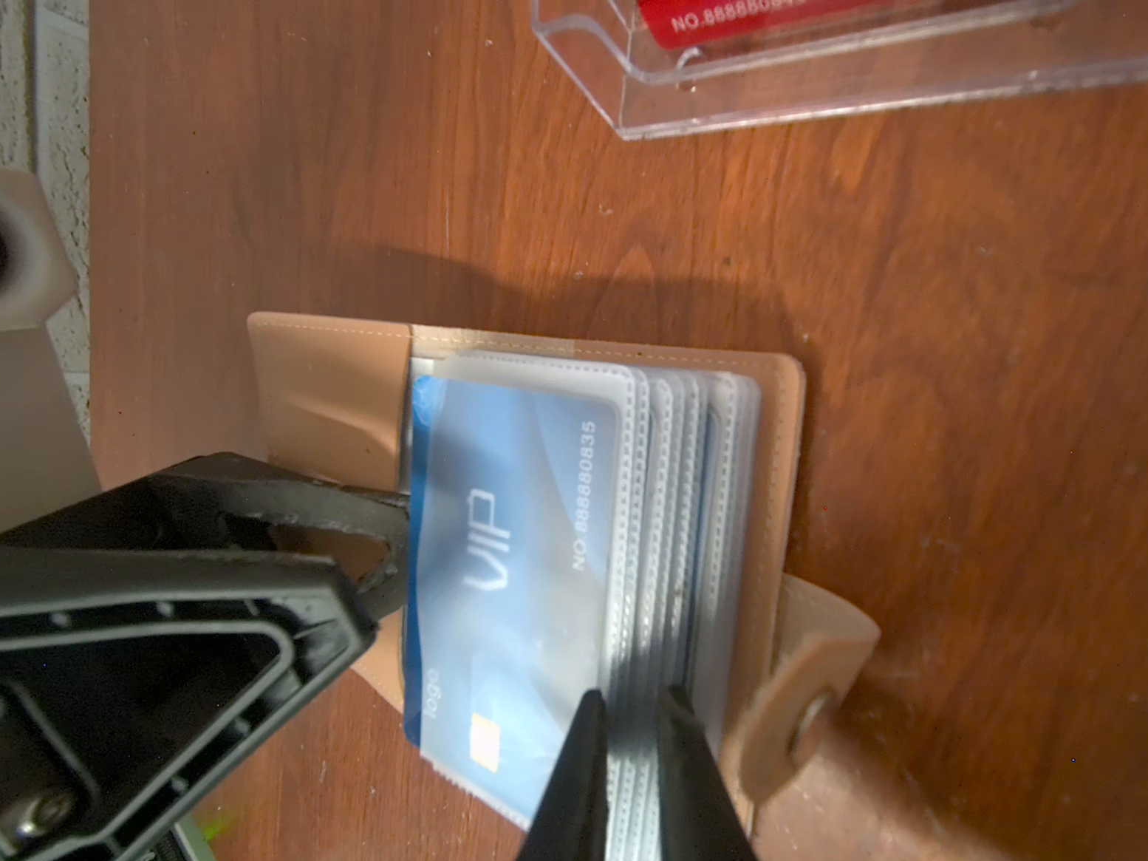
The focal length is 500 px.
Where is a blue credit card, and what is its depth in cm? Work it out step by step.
Position in the image: (511, 451)
Opposite edges: (501, 813), (515, 389)
Size in the image = sqrt((515 - 501)^2 + (813 - 389)^2) = 424 px
Actual size: about 8.4 cm
Depth = focal length * actual size / size in the image = 500 * 8.4 / 424 = 9.9 cm
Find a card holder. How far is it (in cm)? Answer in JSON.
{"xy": [334, 364], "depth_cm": 15.0}
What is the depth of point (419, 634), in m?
0.117
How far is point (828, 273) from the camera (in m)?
0.093
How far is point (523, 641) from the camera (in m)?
0.099
